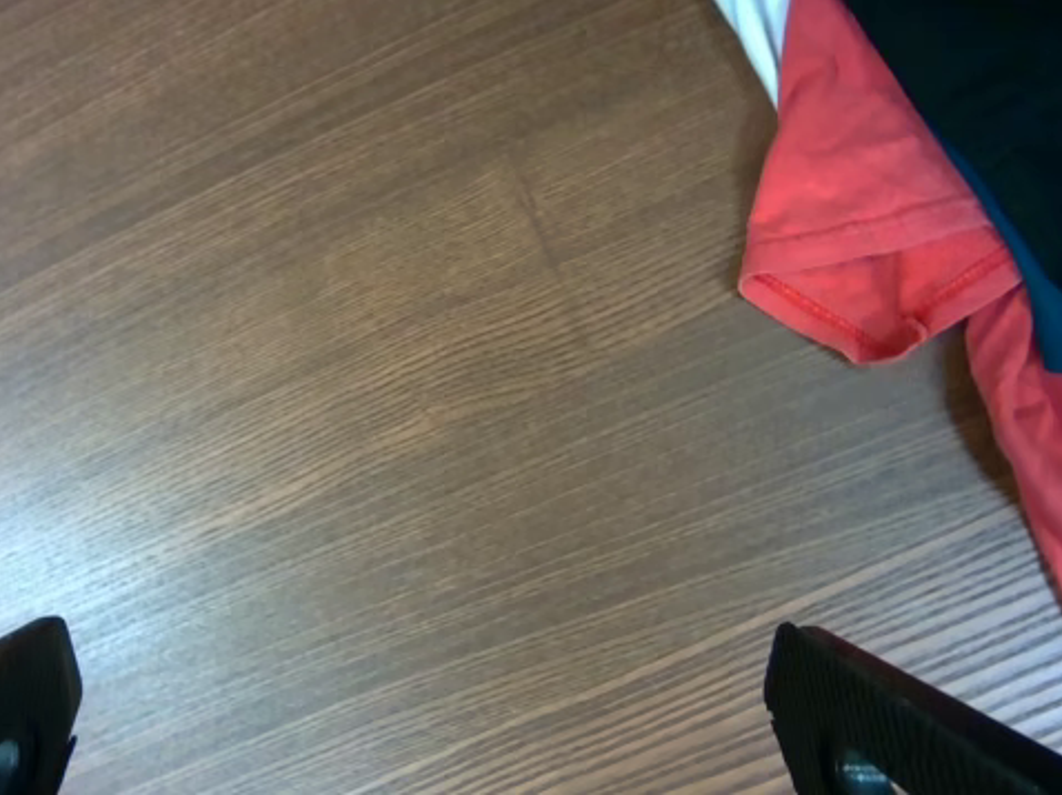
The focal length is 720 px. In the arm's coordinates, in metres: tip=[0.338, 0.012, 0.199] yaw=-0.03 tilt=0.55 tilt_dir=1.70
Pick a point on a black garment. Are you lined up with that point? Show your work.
Black garment: pixel (1025, 69)
Spot straight below the gripper: (488, 530)
Offset right in the image ≈ 0.208 m
Offset up in the image ≈ 0.179 m
Image right, in the arm's axes = (cos(yaw), sin(yaw)) = (cos(-0.03), sin(-0.03)) = (1.000, -0.030)
Image up, in the arm's axes = (-sin(yaw), cos(yaw)) = (0.030, 1.000)
Move = offset right × image right + offset up × image up = 0.208 × (1.000, -0.030) + 0.179 × (0.030, 1.000) = (0.213, 0.173) m
Goal = tip + move = (0.338, 0.012) + (0.213, 0.173) = (0.551, 0.185) m
Distance to move = √(0.213² + 0.173²) = 0.274 m
Lined up (within 0.02 m)? 0.274 ≥ 0.02, so no
